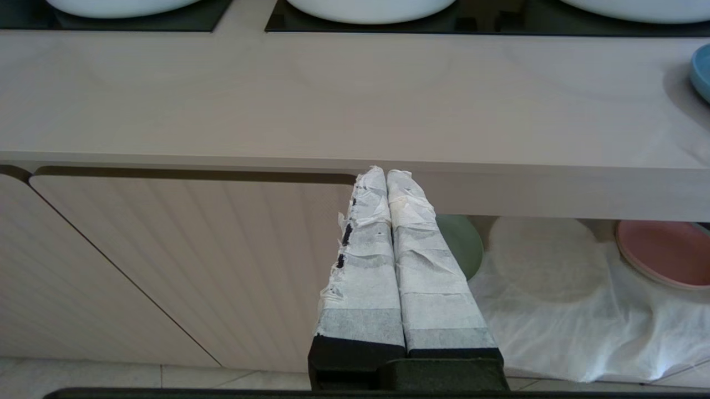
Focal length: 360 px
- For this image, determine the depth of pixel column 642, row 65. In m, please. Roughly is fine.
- 0.48 meters
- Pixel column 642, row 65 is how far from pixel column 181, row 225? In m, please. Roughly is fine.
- 0.64 meters
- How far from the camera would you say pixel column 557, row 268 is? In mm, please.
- 762 millimeters
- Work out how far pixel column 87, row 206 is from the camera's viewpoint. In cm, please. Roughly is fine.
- 44 centimeters
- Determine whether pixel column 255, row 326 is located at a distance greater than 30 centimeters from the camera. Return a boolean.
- true
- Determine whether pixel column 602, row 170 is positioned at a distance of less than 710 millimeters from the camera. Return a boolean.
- true
